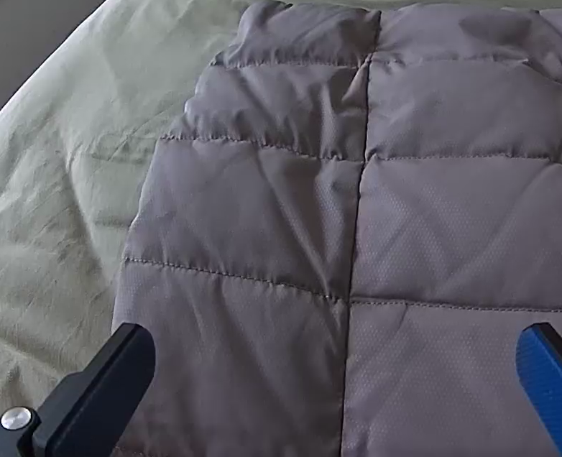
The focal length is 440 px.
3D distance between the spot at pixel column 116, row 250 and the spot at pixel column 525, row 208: 241 millimeters
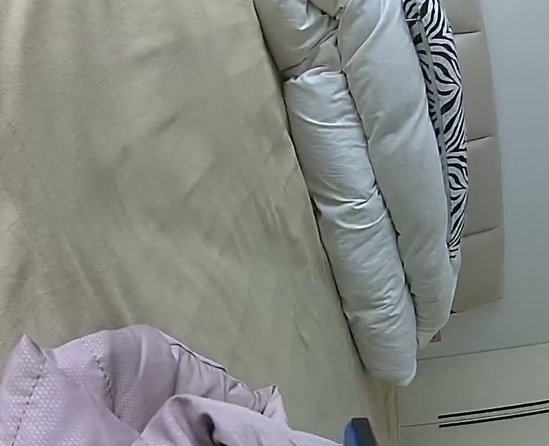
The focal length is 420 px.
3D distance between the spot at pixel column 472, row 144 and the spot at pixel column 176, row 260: 1570 millimeters
